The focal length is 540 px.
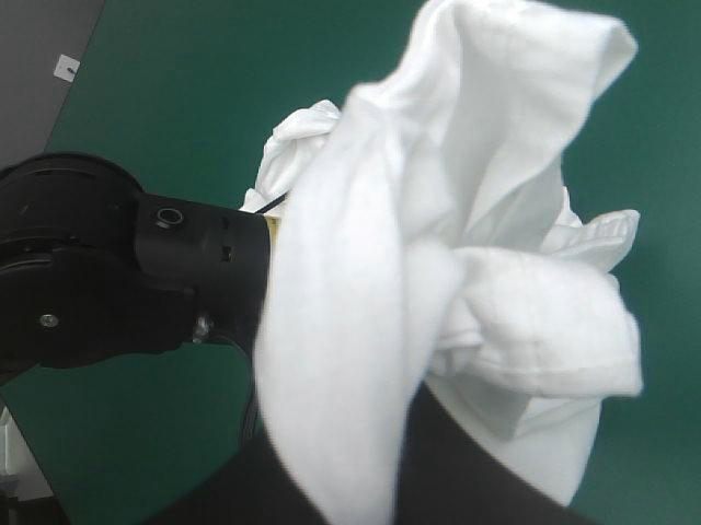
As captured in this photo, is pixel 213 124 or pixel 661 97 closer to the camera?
pixel 661 97

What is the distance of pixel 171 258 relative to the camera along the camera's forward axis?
0.750 feet

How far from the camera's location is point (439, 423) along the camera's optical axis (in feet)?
0.278

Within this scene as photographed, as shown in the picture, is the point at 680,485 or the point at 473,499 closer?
the point at 473,499

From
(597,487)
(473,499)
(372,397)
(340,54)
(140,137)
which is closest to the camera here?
(473,499)

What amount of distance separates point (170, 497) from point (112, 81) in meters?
0.469

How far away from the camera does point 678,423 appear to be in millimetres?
261

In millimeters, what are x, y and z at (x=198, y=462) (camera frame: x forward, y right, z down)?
(451, -124, 186)

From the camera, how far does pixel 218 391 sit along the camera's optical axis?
1.474 feet

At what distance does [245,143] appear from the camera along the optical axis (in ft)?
1.603

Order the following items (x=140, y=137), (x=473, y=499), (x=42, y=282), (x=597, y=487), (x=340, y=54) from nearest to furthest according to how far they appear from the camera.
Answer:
(x=473, y=499)
(x=42, y=282)
(x=597, y=487)
(x=340, y=54)
(x=140, y=137)

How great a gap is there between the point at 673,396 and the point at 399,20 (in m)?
0.308

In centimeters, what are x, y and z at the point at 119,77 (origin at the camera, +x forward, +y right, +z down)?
(64.6, -27.1, -19.0)

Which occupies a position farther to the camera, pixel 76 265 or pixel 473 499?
pixel 76 265

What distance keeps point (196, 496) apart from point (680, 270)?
0.277m

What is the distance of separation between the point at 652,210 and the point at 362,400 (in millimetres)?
256

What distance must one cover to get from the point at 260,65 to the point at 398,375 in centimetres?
45.8

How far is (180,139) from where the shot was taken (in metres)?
0.548

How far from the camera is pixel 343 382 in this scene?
87mm

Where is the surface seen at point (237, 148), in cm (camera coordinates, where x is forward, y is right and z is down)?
(49.4, -10.2, -8.1)

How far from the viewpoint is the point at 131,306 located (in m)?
0.223

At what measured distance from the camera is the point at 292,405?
0.282 ft
